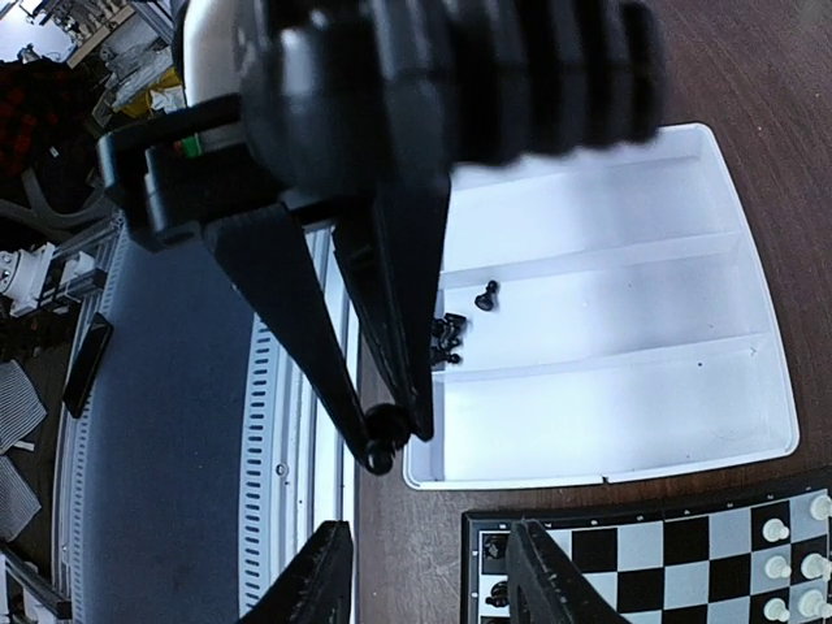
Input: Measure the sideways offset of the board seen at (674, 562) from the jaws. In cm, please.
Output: 16 centimeters to the right.
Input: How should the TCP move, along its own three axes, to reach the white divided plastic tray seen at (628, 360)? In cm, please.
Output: 15 centimeters to the right; 7 centimeters down; 19 centimeters forward.
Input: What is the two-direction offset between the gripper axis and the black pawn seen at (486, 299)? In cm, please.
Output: 5 centimeters to the right; 5 centimeters down.
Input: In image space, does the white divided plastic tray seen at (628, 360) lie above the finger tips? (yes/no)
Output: Yes.
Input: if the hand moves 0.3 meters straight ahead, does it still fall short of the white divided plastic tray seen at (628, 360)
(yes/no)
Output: No.
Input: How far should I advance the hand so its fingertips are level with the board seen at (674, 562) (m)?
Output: 0.08 meters.
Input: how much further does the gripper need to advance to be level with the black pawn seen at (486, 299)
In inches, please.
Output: 10 inches.
